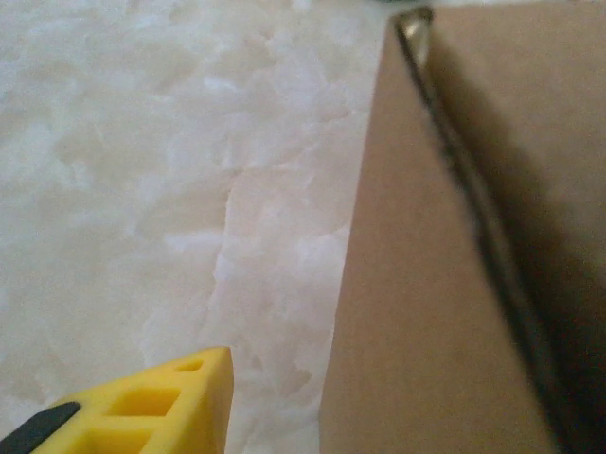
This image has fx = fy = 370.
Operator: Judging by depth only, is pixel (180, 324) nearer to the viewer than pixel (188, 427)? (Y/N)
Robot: N
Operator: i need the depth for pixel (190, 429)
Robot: about 6.3 centimeters
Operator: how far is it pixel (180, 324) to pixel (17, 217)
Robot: about 8.6 centimeters
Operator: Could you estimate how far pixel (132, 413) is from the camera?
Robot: about 7.2 centimeters
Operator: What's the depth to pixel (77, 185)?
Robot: about 16.7 centimeters
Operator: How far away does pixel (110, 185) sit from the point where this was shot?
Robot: about 16.9 centimeters
